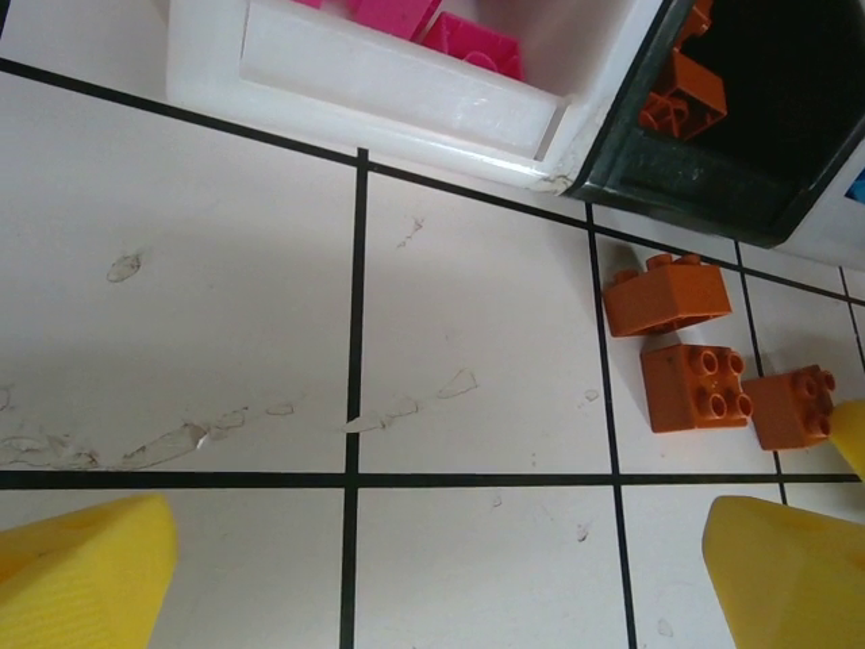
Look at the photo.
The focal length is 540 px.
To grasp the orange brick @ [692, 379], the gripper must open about 35 millimetres.
